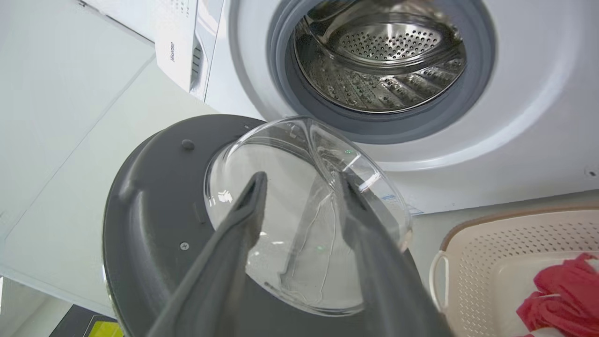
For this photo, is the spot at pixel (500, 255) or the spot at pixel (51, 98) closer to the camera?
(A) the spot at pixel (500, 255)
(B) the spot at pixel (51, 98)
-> (A) the spot at pixel (500, 255)
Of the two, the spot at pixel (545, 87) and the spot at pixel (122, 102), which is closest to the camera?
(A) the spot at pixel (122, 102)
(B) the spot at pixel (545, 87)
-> (B) the spot at pixel (545, 87)
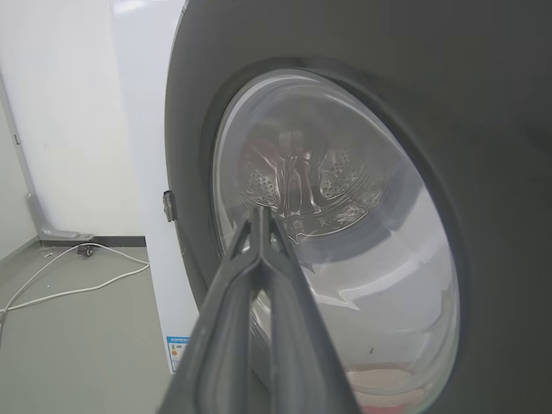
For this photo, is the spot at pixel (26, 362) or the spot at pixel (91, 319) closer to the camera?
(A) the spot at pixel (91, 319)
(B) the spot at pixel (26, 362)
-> (B) the spot at pixel (26, 362)
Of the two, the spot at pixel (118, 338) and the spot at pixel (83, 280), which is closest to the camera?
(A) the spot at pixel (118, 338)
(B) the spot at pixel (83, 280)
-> (A) the spot at pixel (118, 338)
